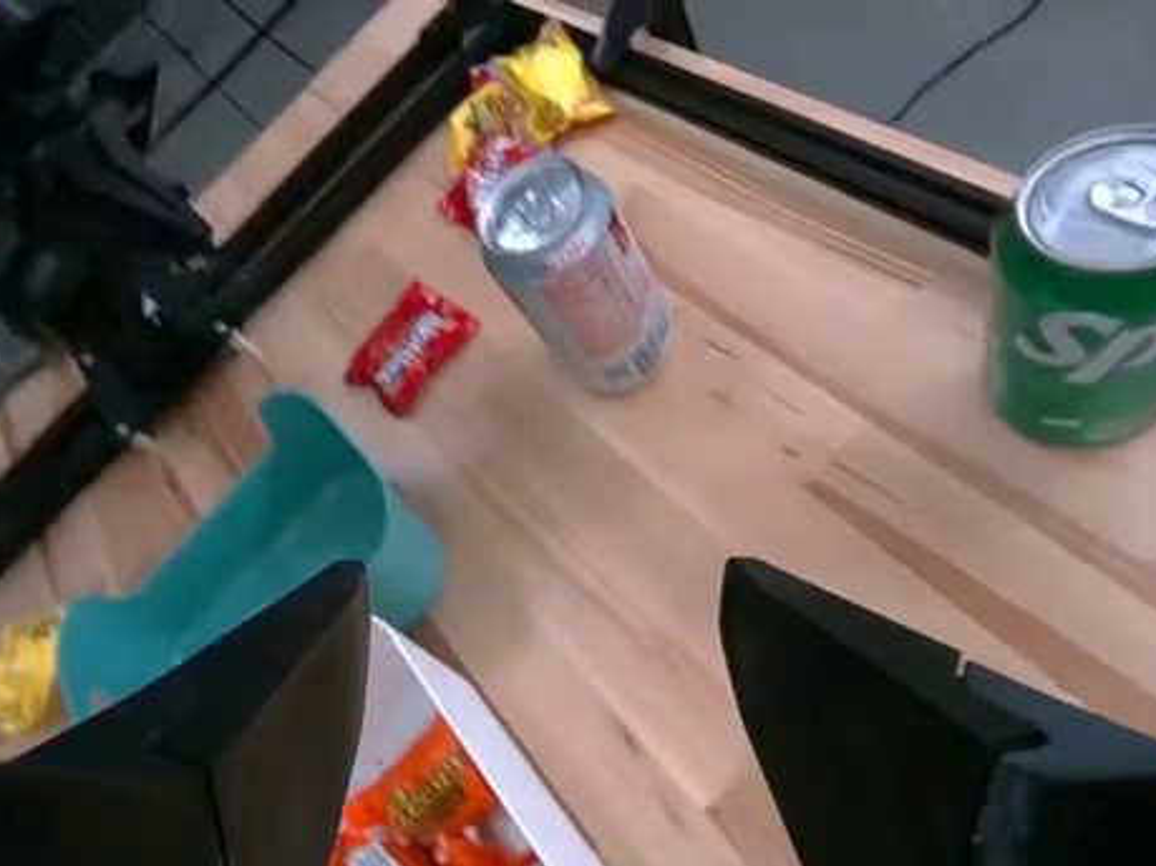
Input: To push the green can at 1122,230 off the nearer of the photo's left and right edges, which side of it do I poke, right or left?
Output: left
Input: Which fits the blank to make this true, farther from or closer to: 'the silver can at 567,263 is ___ the camera than the green can at 1122,230'?
Output: farther from
Input: Suppose a radar at the camera lens pinged once. Would the echo off the green can at 1122,230 arrive before the echo off the silver can at 567,263?
Output: yes
Input: Would a gripper moving from the green can at 1122,230 to the silver can at 567,263 need to go rightward in the frame?
Output: no
